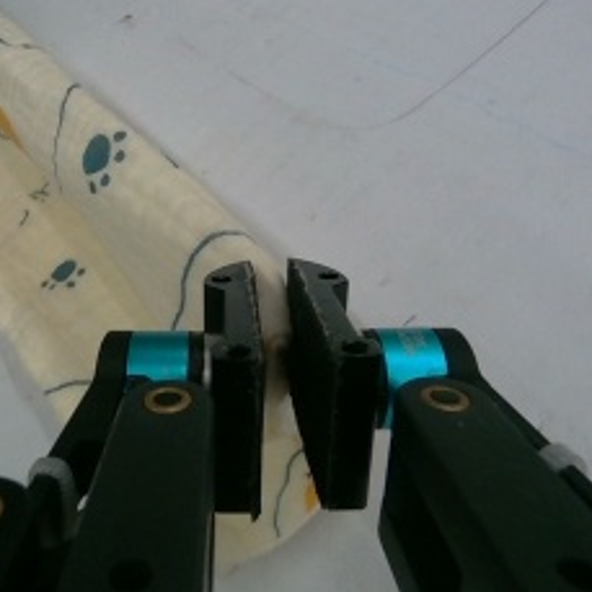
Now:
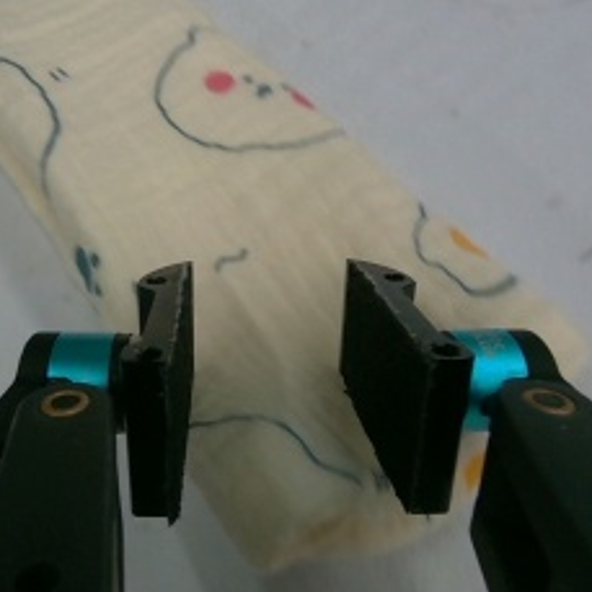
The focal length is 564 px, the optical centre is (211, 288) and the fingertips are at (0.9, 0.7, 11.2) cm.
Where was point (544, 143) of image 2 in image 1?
[378, 235]
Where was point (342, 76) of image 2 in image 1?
[231, 196]
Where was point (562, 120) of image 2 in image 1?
[391, 215]
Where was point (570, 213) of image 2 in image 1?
[396, 289]
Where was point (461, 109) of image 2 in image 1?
[317, 215]
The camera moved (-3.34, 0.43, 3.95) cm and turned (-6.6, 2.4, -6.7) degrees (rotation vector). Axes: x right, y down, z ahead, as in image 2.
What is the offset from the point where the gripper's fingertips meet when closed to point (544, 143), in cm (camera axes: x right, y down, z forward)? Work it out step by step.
Same point in image 1: (378, 235)
Lens distortion: small
With the camera's turn undone = (378, 235) rotated by (6.6, -2.4, 6.7) degrees = (364, 188)
Parallax in x = 364 - 544 = -180 px
Pixels from centre = 364 - 211 = 153 px
Depth = (focal length * move right - pixels from centre * move ahead) / parallax = (564 * (-3.34) - 153 * 3.95) / (-180) = (-1883.76 - 604.35) / (-180) = -2488.11 / (-180) = 13.8 cm
Right of the camera = (x - centre x) * depth / focal length = (544 - 211) * 13.8 / 564 = 8.1 cm
Down from the camera = (y - centre y) * depth / focal length = (143 - 288) * 13.8 / 564 = -3.5 cm
Offset = (right, down, depth) - fingertips = (8.1, -3.5, 13.8) - (0.9, 0.7, 11.2) = (7.2, -4.2, 2.6) cm
If I closed now, would that point be between the fingertips? no
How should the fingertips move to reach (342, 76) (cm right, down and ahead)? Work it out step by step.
Same point in image 1: (231, 196)
Lens distortion: small
With the camera's turn undone = (231, 196) rotated by (6.6, -2.4, 6.7) degrees = (222, 130)
Parallax in x = 222 - 342 = -120 px
Pixels from centre = 222 - 211 = 11 px
Depth = (focal length * move right - pixels from centre * move ahead) / parallax = (564 * (-3.34) - 11 * 3.95) / (-120) = (-1883.76 - 43.45) / (-120) = -1927.21 / (-120) = 16.1 cm
Right of the camera = (x - centre x) * depth / focal length = (342 - 211) * 16.1 / 564 = 3.7 cm
Down from the camera = (y - centre y) * depth / focal length = (76 - 288) * 16.1 / 564 = -6.1 cm
Offset = (right, down, depth) - fingertips = (3.7, -6.1, 16.1) - (0.9, 0.7, 11.2) = (2.8, -6.8, 4.9) cm
If I closed now, would that point be between the fingertips? no
